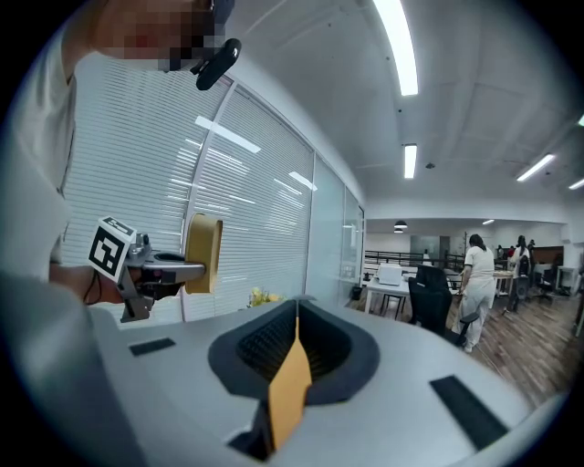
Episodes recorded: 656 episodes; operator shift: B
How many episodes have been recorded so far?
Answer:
656 episodes have been recorded so far.
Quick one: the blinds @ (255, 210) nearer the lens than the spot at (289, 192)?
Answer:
yep
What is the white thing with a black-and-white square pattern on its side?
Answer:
It is a cube-shaped marker attached to a hand-held gripper.
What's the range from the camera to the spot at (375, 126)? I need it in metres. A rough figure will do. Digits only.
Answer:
2.1
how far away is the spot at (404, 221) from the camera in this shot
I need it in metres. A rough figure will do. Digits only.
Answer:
4.7
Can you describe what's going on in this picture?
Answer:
A fisheye view from a gripper shows a person close by on the left, next to another gripper device with a patterned cube on it. Behind them is a glass wall with blinds, and on the right other people stand among desks and chairs under bright ceiling lights.
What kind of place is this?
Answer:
A large, open indoor workspace
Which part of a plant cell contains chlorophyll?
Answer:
The chloroplast
